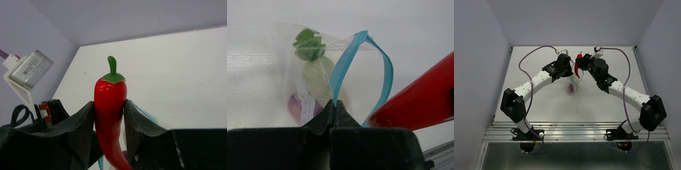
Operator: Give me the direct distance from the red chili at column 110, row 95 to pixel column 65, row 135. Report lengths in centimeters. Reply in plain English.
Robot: Taking depth into account, the red chili at column 110, row 95 and pixel column 65, row 135 are 6.1 centimetres apart.
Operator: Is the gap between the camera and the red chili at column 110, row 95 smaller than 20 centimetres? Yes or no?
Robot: Yes
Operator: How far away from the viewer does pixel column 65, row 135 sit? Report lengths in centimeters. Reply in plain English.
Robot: The z-distance from the camera to pixel column 65, row 135 is 6.4 centimetres.
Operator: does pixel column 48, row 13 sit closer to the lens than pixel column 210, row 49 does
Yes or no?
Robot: No
